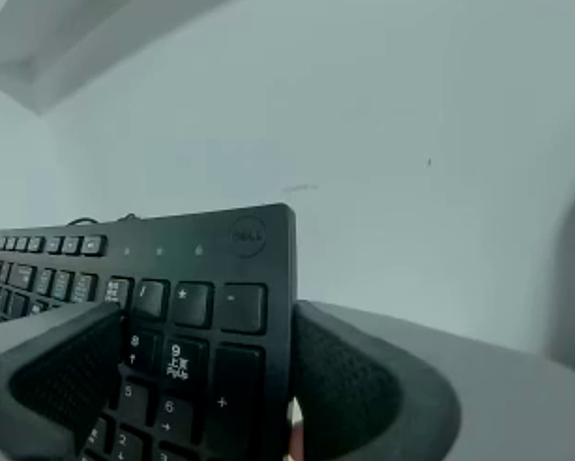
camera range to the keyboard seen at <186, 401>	3.8 inches
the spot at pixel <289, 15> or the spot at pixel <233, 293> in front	The spot at pixel <233, 293>
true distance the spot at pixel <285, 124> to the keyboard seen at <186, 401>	11.3 inches
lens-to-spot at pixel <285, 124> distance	12.4 inches
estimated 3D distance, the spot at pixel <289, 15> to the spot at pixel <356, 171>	7.5 inches
